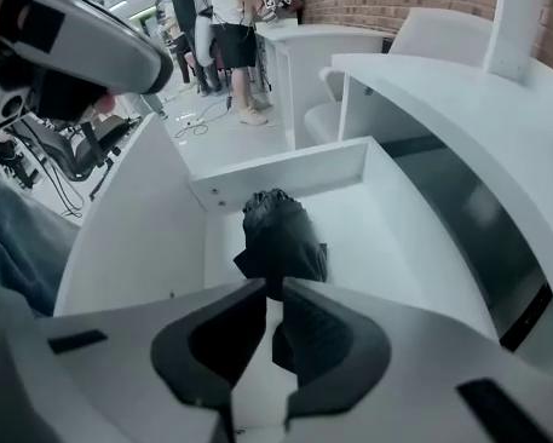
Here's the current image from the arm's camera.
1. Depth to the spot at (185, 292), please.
Around 20.0 cm.
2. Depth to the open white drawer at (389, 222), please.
Around 24.8 cm.
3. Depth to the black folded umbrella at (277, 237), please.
Around 18.1 cm.
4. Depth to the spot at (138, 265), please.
Around 13.4 cm.
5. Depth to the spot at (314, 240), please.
Around 21.1 cm.
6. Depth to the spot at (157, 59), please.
Around 5.3 cm.
